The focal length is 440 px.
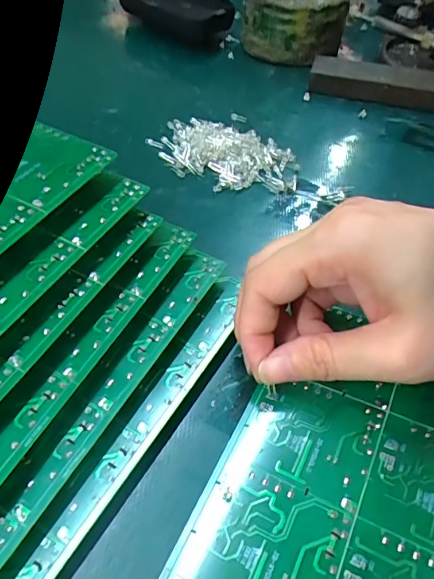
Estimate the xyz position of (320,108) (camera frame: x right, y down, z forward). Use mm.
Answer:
(77, -133, 332)

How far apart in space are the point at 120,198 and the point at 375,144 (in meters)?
0.202

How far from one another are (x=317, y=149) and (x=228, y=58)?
0.127m

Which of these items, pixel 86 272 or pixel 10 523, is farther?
pixel 86 272

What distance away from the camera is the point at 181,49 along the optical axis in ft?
1.216

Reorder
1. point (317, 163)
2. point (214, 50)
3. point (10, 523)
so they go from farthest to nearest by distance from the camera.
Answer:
point (214, 50) > point (317, 163) > point (10, 523)

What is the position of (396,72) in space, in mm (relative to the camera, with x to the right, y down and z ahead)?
(134, -161, 335)

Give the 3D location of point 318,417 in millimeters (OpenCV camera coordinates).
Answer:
(43, 54, 181)

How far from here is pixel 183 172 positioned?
287mm

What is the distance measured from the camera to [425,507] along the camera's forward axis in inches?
6.08

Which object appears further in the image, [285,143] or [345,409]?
[285,143]

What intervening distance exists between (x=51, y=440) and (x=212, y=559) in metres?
0.072

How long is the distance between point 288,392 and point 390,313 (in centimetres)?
5.7

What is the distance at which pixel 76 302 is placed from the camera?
0.173m

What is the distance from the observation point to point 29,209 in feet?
0.569

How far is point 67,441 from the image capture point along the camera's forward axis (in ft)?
0.524

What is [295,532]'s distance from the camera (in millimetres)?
152

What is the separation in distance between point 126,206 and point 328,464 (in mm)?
136

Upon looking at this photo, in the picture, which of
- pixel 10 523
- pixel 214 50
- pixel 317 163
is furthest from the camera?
pixel 214 50

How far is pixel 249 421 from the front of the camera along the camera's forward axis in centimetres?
18.2

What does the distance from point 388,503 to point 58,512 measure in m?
0.120

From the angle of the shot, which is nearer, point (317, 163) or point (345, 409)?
point (345, 409)

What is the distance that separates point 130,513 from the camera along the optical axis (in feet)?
0.532
